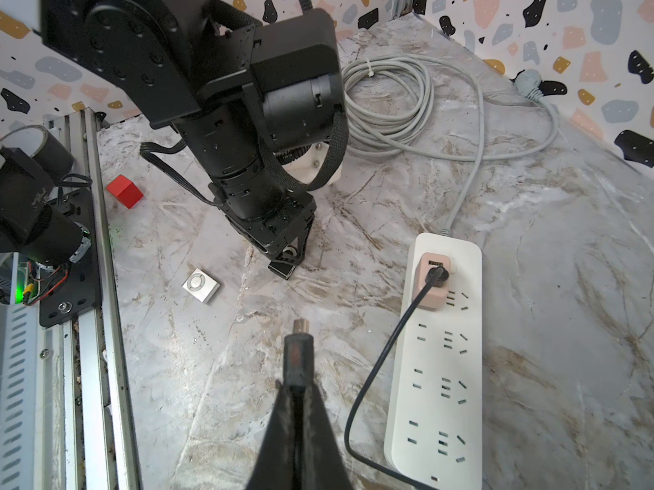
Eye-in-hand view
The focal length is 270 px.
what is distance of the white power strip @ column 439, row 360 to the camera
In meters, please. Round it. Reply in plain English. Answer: The depth of the white power strip @ column 439, row 360 is 0.28 meters.
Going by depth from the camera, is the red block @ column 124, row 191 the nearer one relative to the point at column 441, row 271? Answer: no
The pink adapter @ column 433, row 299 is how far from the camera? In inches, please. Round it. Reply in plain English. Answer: The pink adapter @ column 433, row 299 lies at roughly 11 inches from the camera.
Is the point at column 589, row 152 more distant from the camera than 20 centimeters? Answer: yes
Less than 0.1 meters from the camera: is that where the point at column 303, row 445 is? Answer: yes
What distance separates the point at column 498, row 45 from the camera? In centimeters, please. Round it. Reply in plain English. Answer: The z-distance from the camera to the point at column 498, row 45 is 55 centimeters.
